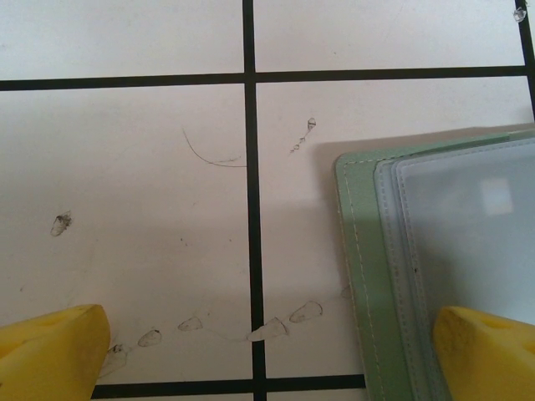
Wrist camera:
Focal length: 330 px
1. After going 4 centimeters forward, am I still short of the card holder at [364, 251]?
no
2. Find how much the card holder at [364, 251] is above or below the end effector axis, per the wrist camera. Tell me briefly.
Target offset 1.2 centimeters up.
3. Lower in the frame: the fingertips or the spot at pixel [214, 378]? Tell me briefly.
The spot at pixel [214, 378] is lower in the frame.
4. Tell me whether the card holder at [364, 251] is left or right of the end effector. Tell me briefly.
Going by the photo, right.
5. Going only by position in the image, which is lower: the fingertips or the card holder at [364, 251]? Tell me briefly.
In the image, the fingertips appear lower than the card holder at [364, 251].
